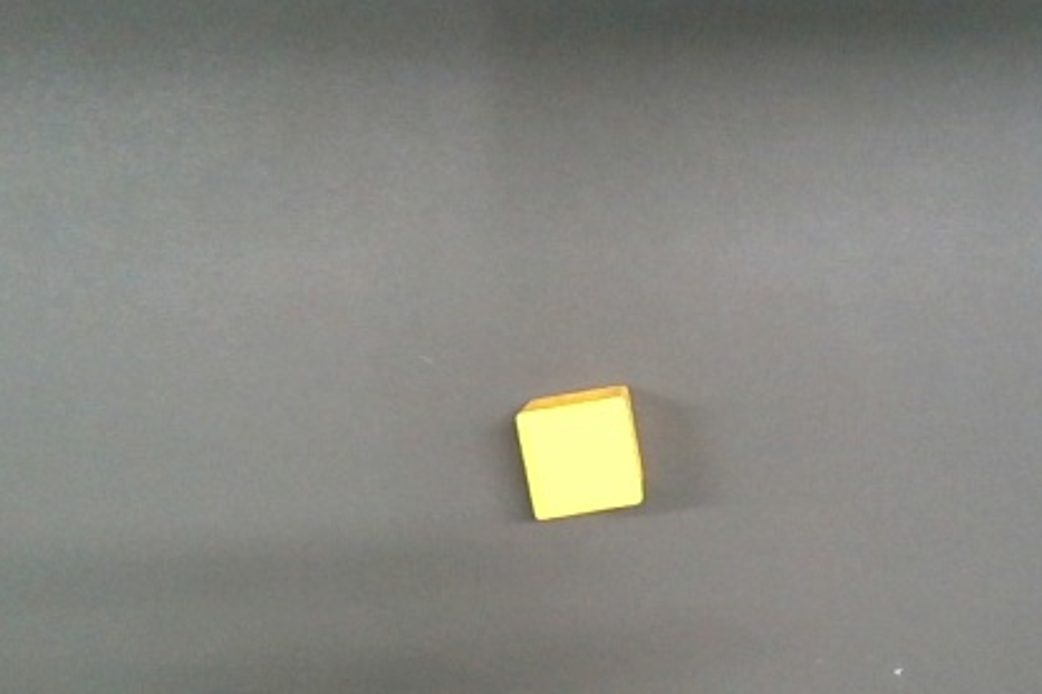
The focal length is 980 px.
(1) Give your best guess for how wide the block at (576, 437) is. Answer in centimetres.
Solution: 5.1cm
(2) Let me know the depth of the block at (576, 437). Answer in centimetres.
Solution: 43.5cm
